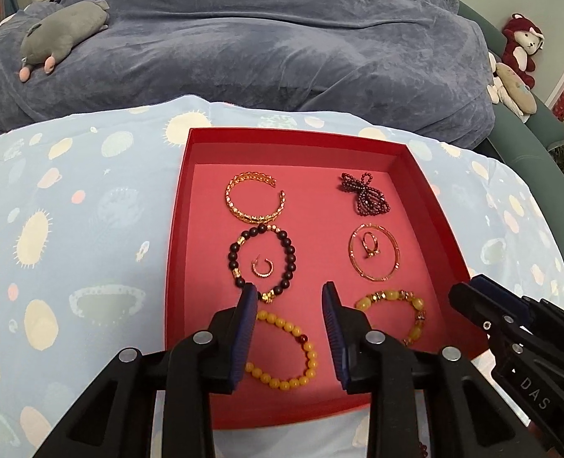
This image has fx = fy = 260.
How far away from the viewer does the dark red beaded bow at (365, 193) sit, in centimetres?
26.7cm, roughly.
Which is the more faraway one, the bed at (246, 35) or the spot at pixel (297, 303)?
The bed at (246, 35) is further.
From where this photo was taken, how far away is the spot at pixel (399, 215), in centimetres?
Its depth is about 26.9cm.
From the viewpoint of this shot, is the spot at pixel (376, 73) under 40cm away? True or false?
False.
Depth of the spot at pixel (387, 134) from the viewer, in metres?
Close to 0.356m.
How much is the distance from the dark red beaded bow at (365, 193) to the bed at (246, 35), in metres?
They're about 0.691m apart.
